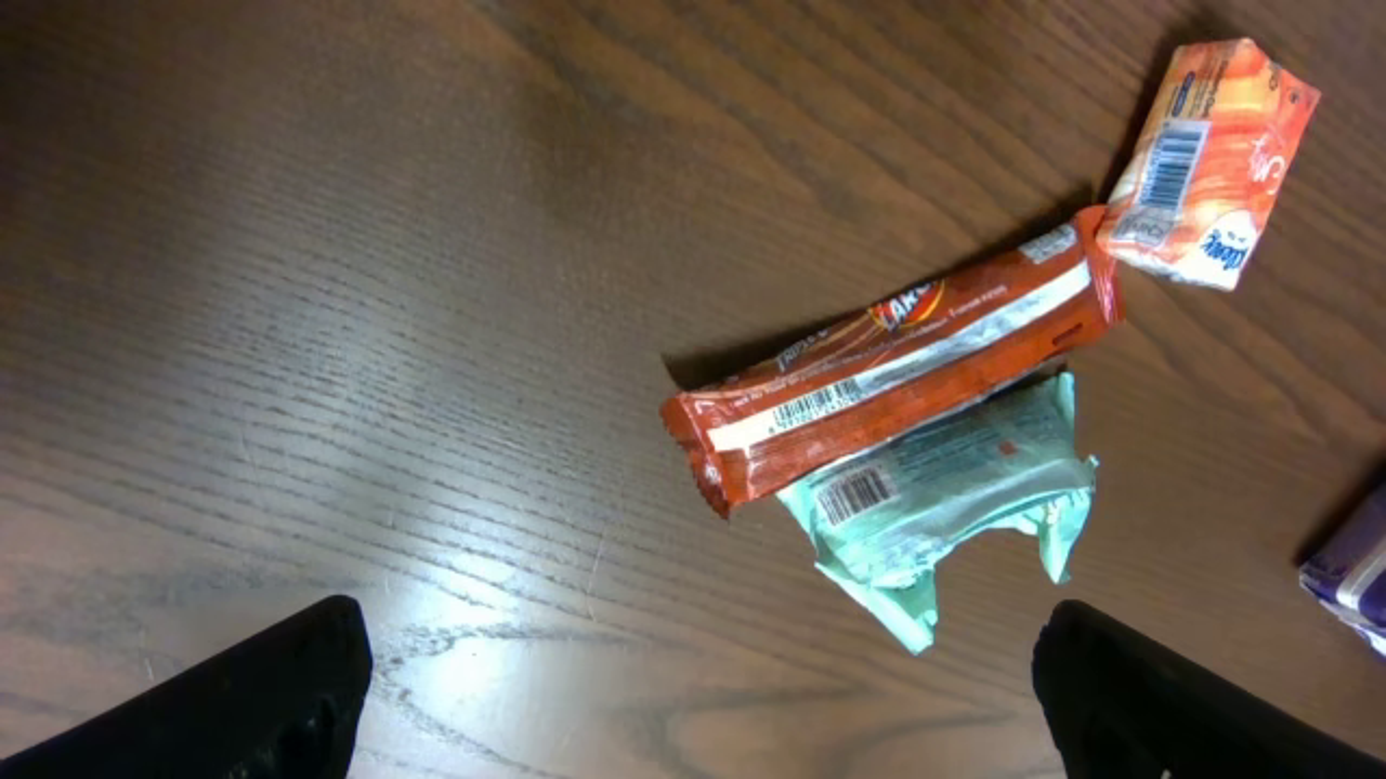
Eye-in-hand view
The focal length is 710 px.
[request] If a hand at the photo's centre reaches for the orange bar wrapper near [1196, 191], does it go left or right?
[reply] right
[request] From the camera's view, would pushing the green packet near [984, 472] on its left side make it slide toward the orange bar wrapper?
[reply] yes
